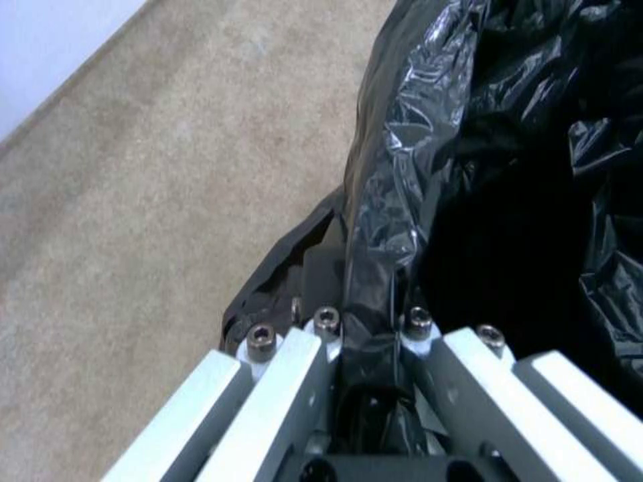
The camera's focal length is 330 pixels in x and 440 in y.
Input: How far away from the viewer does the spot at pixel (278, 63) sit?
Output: 0.672 meters
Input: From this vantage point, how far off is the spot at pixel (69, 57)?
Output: 0.541 meters
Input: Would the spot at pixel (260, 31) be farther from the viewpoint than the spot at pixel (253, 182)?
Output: yes
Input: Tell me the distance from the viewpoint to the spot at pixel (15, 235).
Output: 0.453 meters
